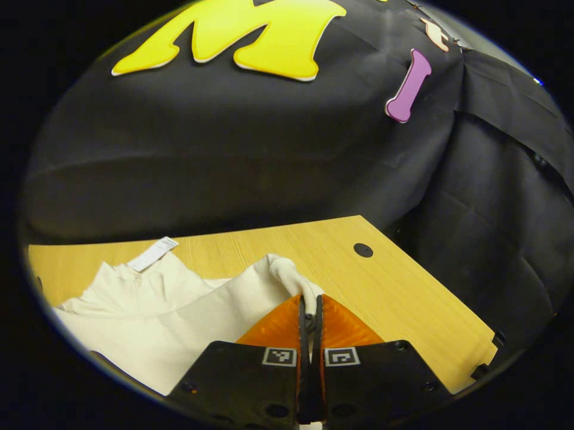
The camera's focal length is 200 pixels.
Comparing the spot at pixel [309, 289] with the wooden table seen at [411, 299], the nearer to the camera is the spot at pixel [309, 289].
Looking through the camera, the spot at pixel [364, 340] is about 6.9 centimeters away.
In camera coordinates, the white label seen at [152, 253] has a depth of 28.8 centimeters.
